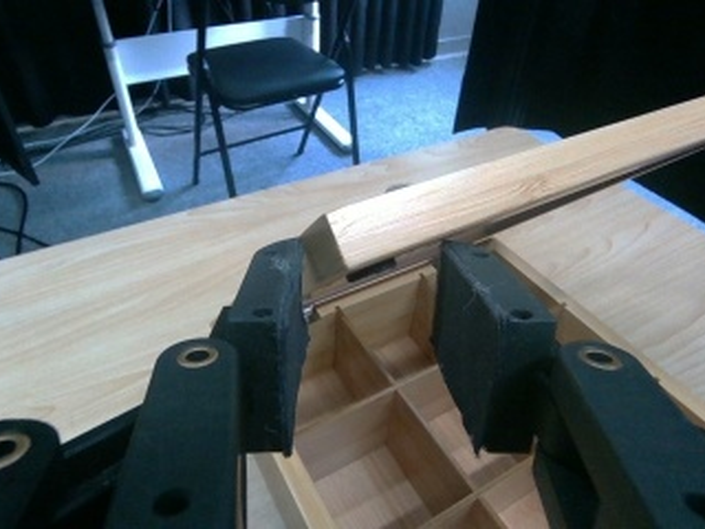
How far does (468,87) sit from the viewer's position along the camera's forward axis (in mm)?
1589

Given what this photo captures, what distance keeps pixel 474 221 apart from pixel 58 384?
0.354m

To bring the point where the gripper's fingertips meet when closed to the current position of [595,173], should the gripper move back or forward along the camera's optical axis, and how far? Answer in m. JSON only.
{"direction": "forward", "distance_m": 0.035}

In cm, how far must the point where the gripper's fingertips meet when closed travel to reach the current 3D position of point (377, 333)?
25.0

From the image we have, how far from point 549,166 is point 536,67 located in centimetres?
143.8

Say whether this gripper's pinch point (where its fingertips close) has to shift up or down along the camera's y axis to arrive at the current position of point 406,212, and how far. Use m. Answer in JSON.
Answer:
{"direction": "up", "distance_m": 0.020}

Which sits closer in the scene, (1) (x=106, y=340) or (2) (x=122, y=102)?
(1) (x=106, y=340)

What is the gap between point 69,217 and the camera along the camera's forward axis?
1.485 metres

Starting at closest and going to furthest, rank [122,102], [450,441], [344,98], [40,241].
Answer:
[450,441] → [40,241] → [122,102] → [344,98]

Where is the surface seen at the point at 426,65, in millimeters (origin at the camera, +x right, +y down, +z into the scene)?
(393, -1073, 2593)

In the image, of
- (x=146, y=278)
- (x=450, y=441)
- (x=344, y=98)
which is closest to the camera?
(x=450, y=441)

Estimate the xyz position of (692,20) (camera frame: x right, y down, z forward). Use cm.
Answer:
(70.2, -50.4, 102.4)

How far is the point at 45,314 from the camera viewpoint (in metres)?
0.397

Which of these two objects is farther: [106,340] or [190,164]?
[190,164]

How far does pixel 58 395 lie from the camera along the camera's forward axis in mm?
339

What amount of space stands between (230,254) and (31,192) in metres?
1.498

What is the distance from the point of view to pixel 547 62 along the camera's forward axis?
136.1 cm

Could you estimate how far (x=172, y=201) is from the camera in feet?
5.137

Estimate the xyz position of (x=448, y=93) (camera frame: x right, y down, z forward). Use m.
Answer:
(0.457, -0.821, 2.325)

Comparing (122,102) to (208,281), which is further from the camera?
(122,102)

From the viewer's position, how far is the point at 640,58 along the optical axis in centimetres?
115.7

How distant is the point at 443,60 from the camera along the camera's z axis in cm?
265.8

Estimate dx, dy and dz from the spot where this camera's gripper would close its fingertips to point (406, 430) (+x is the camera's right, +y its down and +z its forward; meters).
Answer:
(0.028, 0.090, 0.170)

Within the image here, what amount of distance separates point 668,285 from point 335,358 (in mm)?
334

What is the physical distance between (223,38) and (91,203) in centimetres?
74.9

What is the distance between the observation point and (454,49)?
270.9cm

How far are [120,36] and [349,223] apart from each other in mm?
2091
